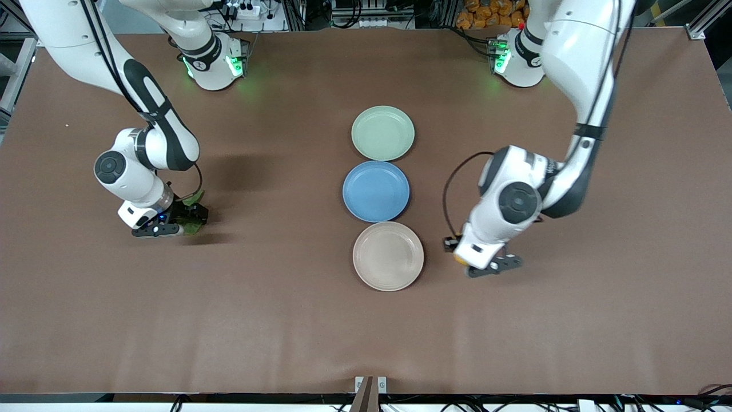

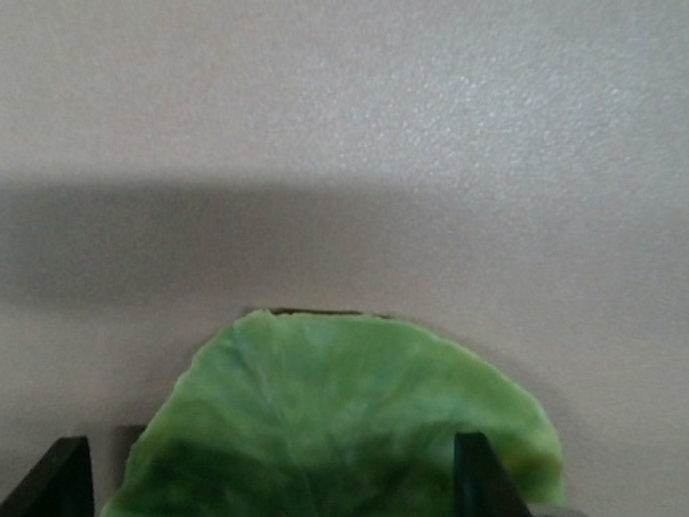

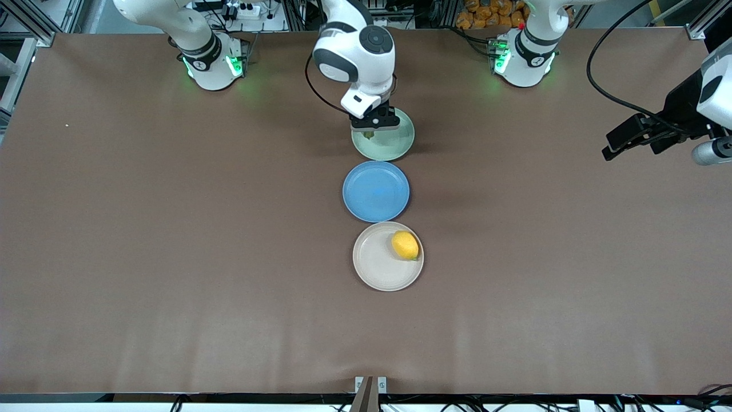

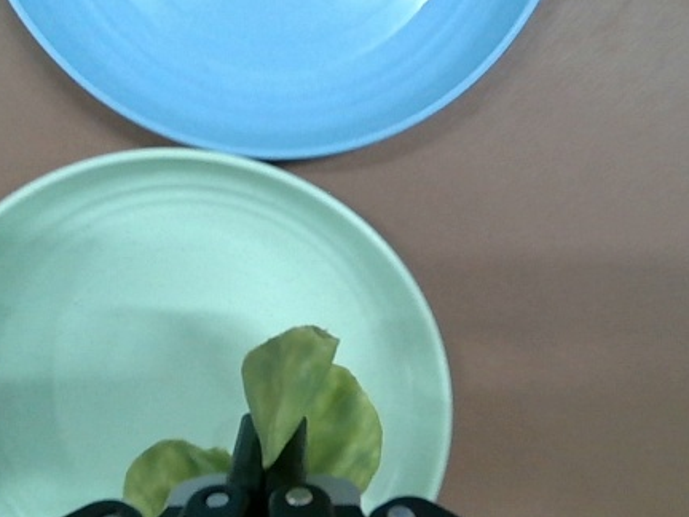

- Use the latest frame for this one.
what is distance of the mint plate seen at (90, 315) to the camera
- About 0.229 m from the camera.
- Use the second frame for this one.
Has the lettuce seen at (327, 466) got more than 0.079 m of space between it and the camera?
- yes
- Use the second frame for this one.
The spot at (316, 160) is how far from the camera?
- The camera is 0.144 m from the spot at (316, 160).
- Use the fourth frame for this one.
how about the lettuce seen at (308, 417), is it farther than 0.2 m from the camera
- no
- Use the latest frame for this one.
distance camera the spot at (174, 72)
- It's 0.210 m away.
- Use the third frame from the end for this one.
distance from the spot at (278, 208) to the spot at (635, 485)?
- I get 0.111 m.
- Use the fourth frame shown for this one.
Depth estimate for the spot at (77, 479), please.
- About 0.240 m from the camera.
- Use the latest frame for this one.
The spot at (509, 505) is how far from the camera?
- I'd say 0.270 m.
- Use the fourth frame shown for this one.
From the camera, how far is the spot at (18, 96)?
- It's 0.217 m away.
